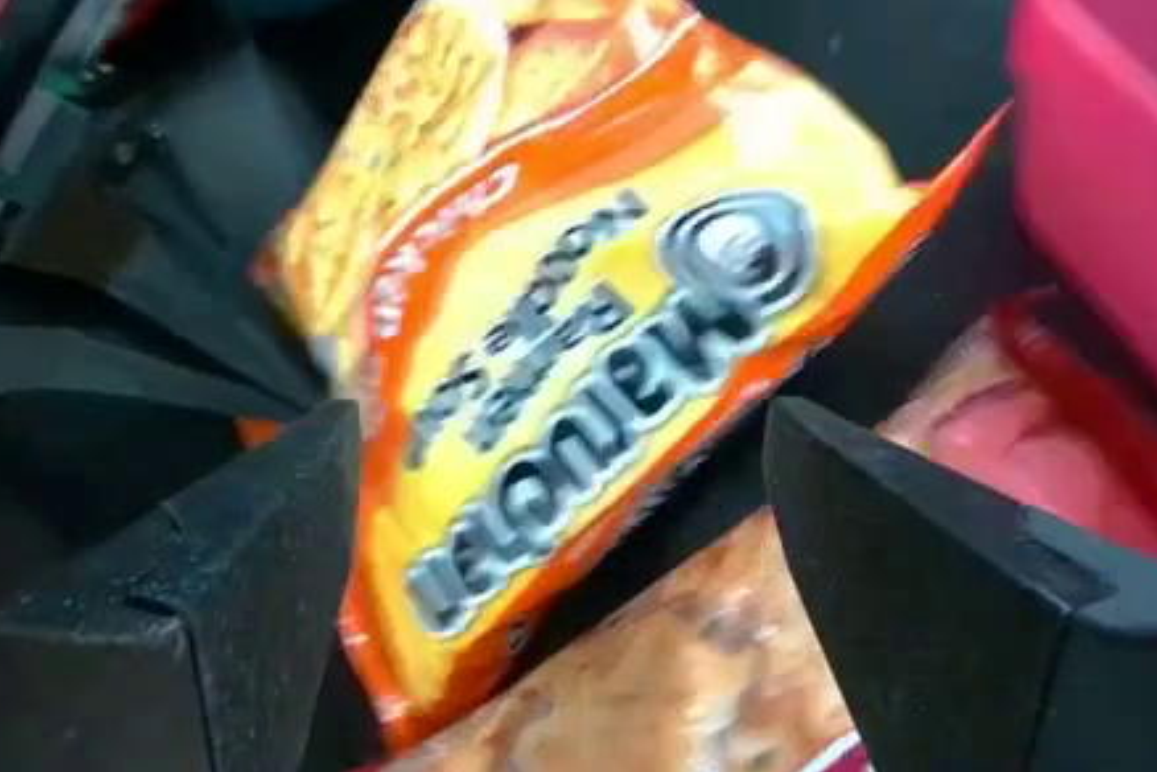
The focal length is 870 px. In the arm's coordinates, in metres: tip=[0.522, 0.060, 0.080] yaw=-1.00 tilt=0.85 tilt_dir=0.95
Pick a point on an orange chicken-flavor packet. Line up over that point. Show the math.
Orange chicken-flavor packet: pixel (571, 345)
Spot straight below the gripper: (649, 498)
Offset right in the image ≈ -0.011 m
Offset up in the image ≈ 0.026 m
Image right, in the arm's axes = (cos(yaw), sin(yaw)) = (cos(-1.00), sin(-1.00)) = (0.540, -0.841)
Image up, in the arm's axes = (-sin(yaw), cos(yaw)) = (0.841, 0.540)
Move = offset right × image right + offset up × image up = -0.011 × (0.540, -0.841) + 0.026 × (0.841, 0.540) = (0.016, 0.023) m
New position = tip + move = (0.522, 0.060) + (0.016, 0.023) = (0.538, 0.083) m
Distance to move = √(0.016² + 0.023²) = 0.028 m
Lined up to begin with (within 0.02 m)? 0.028 ≥ 0.02, so no
